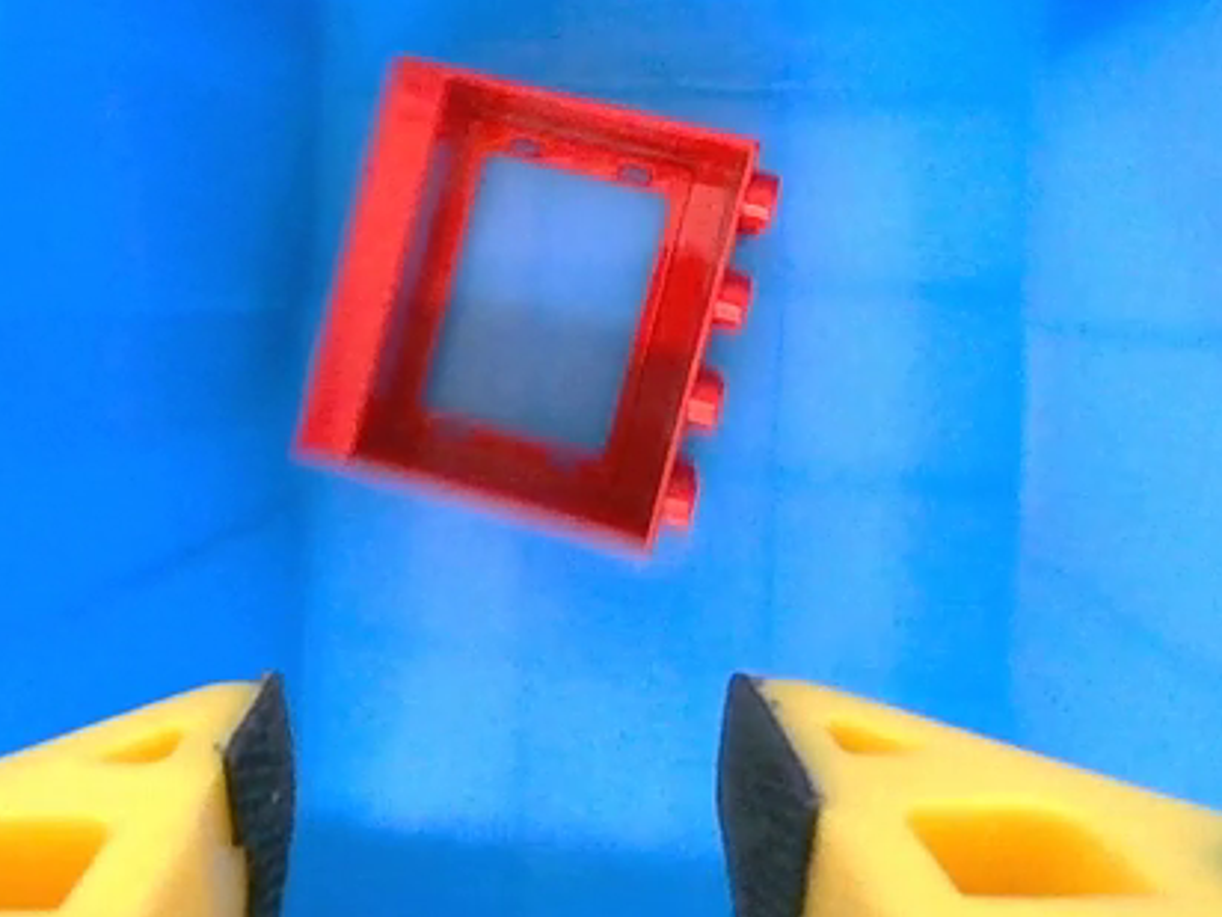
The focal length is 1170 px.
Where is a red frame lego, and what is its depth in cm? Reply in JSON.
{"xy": [449, 120], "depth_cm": 19.5}
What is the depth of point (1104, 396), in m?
0.167
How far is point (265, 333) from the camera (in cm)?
19.3
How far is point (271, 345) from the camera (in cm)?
19.6
